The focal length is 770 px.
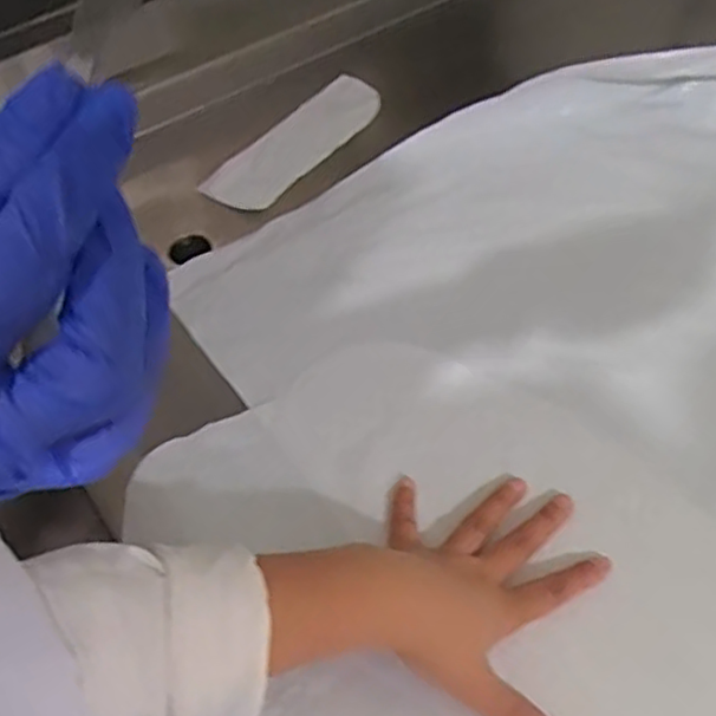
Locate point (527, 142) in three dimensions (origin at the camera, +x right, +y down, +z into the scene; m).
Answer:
(0.148, -0.188, 0.672)

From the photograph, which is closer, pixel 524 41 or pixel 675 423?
pixel 675 423

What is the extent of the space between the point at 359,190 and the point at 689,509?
362mm

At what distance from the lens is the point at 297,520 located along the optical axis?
0.474m

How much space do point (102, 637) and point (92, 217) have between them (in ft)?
0.605

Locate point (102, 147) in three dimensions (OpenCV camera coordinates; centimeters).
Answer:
(-5.2, -4.3, 15.7)

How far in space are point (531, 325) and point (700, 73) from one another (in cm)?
30.6

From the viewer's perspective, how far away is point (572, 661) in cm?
41.5

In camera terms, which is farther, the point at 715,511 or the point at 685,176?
the point at 685,176

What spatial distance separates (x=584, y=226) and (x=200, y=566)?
44.1 centimetres

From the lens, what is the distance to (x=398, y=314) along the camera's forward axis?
590 millimetres

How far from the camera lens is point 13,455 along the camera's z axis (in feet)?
0.553

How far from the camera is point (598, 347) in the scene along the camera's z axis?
1.835 ft

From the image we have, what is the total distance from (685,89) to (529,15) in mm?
357

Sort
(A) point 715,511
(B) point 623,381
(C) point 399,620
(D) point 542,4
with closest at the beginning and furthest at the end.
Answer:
(C) point 399,620
(A) point 715,511
(B) point 623,381
(D) point 542,4

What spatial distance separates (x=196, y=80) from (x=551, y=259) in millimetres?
382

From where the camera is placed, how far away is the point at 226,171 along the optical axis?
70.4 centimetres

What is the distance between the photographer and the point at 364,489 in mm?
496

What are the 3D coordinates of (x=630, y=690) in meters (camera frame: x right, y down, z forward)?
(0.145, 0.177, 0.410)

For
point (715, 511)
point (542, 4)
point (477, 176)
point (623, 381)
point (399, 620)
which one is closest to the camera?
point (399, 620)

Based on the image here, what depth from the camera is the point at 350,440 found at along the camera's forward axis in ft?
1.709

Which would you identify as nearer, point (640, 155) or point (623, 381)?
point (623, 381)

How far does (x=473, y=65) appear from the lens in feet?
3.300
